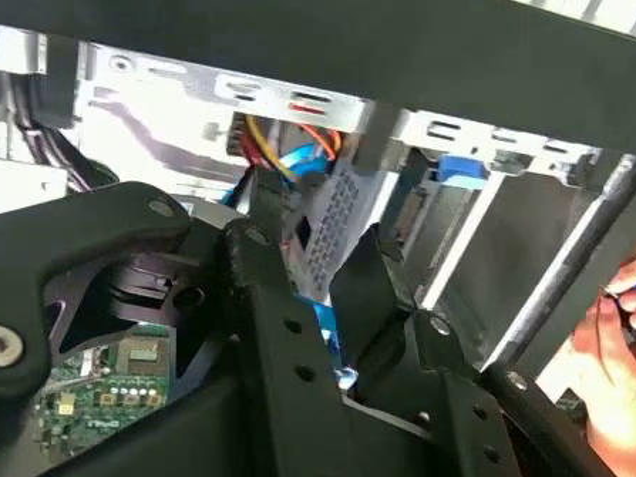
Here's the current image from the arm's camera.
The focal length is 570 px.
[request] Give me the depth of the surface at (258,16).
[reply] about 14.9 centimeters
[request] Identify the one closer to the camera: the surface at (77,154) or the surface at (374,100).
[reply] the surface at (374,100)
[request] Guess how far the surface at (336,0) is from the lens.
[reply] about 15.2 centimeters
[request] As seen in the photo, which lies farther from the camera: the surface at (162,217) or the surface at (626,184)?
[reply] the surface at (626,184)
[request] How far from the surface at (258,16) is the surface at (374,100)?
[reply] about 4.3 centimeters
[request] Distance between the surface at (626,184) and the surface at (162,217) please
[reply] about 18.6 centimeters
